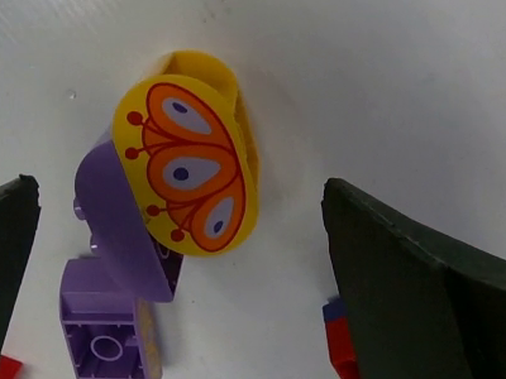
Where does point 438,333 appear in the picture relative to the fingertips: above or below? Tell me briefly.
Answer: Point 438,333 appears below the fingertips in the picture.
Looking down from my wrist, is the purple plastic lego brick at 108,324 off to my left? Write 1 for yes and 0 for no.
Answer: 1
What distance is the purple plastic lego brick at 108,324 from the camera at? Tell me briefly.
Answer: The distance between the lens and the purple plastic lego brick at 108,324 is 192 mm.
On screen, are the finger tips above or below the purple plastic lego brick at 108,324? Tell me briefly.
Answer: In the picture, the finger tips are above the purple plastic lego brick at 108,324.
